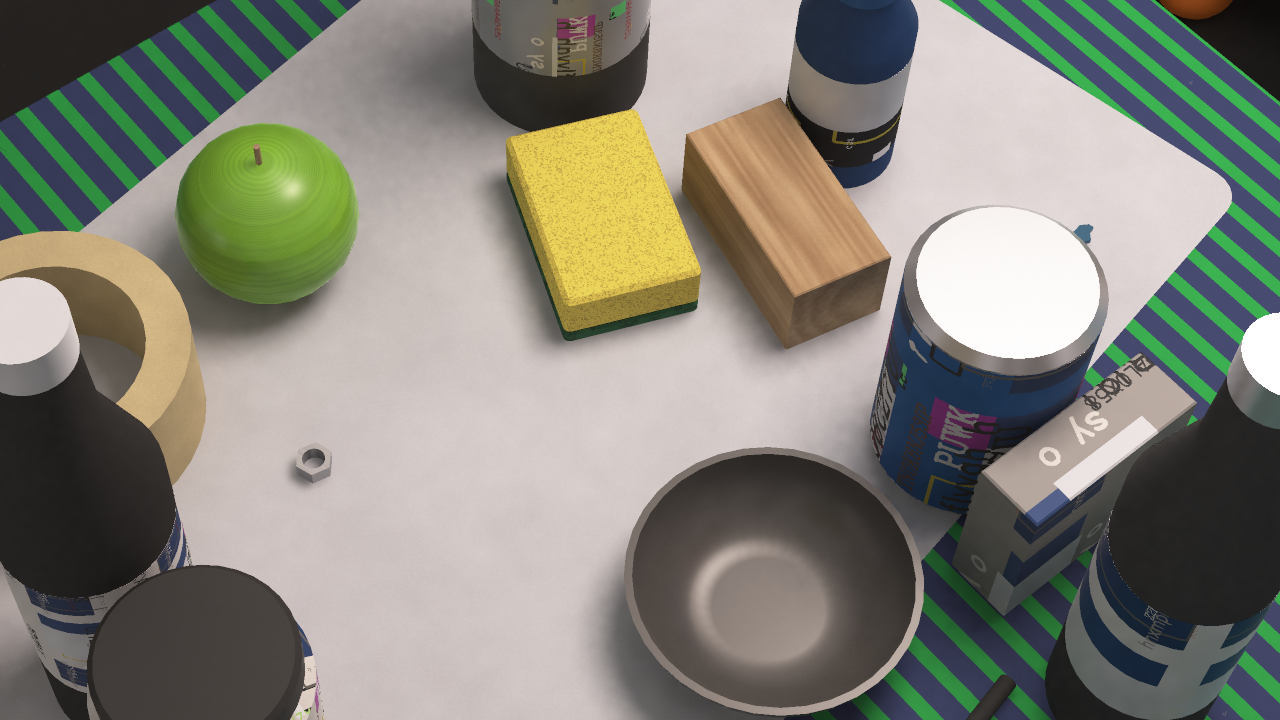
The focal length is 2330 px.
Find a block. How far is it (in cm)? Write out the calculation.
Pixel: (784, 223)
Endpoints: (719, 121), (850, 321)
Span in the image = sqrt((850 - 719)^2 + (321 - 121)^2) = 239 px
Real span ≈ 9.9 cm
Depth = focal length * real span / span in the image = 2330 * 9.9 / 239 = 96.5 cm
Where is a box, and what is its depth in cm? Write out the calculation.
Pixel: (1064, 482)
Endpoints: (958, 570), (1184, 392)
Span in the image = sqrt((1184 - 958)^2 + (570 - 392)^2) = 288 px
Real span ≈ 10.9 cm
Depth = focal length * real span / span in the image = 2330 * 10.9 / 288 = 88.2 cm
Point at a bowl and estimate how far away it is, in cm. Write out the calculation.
Pixel: (773, 582)
Endpoints: (625, 582), (923, 582)
Span in the image = 923 - 625 = 298 px
Real span ≈ 11.0 cm
Depth = focal length * real span / span in the image = 2330 * 11.0 / 298 = 86.0 cm
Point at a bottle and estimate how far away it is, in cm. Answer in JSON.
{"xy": [72, 489], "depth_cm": 71.2}
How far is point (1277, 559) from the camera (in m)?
0.736
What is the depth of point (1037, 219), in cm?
85.0
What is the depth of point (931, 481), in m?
0.891
